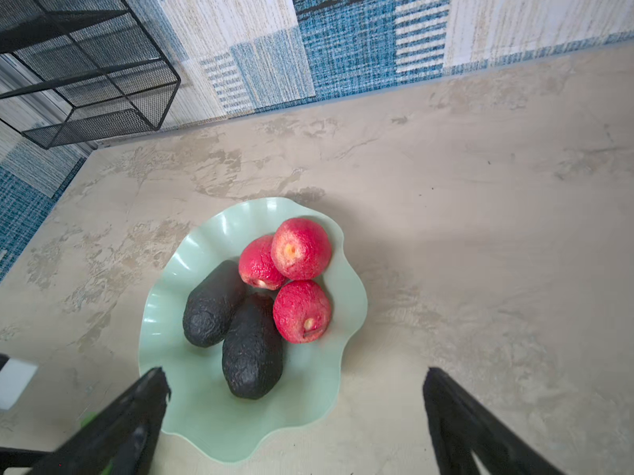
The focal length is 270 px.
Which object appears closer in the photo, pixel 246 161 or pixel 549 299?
pixel 549 299

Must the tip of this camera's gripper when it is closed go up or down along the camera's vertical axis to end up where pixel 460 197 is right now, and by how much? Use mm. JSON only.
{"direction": "up", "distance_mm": 92}

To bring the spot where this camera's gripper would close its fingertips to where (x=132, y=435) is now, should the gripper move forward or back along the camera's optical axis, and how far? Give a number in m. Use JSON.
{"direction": "back", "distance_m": 0.021}

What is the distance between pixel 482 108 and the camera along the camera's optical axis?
0.37 meters

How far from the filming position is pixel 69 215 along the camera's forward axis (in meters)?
0.52

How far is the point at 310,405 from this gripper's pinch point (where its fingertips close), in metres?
0.13

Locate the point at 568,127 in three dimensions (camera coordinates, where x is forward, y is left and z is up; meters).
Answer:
(0.325, -0.281, 0.117)

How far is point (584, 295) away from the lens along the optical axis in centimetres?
24.4

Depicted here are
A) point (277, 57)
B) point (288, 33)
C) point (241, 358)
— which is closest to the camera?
point (241, 358)

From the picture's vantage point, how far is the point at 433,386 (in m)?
0.09

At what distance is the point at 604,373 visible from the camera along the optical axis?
217mm

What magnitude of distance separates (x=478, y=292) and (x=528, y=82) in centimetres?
29.0

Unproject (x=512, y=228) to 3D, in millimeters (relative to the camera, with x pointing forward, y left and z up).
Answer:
(285, -194, 9)

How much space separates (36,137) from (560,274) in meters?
0.84

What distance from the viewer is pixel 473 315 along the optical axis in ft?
0.84

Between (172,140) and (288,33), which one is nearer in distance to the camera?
(288,33)

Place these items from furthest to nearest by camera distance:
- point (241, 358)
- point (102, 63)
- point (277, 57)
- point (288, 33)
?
point (102, 63) > point (277, 57) > point (288, 33) > point (241, 358)

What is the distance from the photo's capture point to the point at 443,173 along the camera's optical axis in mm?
337

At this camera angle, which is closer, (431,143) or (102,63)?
(431,143)

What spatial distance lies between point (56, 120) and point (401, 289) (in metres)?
0.84

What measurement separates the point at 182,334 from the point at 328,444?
6.93 inches

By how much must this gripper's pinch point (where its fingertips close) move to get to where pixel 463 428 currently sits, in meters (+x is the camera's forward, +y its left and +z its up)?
(-0.017, -0.049, 0.000)

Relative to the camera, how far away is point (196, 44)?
45.1cm

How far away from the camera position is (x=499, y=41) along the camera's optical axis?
0.41m

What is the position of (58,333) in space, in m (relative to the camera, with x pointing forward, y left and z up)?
(0.373, 0.389, -0.135)

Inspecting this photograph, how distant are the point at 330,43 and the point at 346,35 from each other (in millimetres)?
26

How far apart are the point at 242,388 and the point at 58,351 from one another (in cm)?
33.2
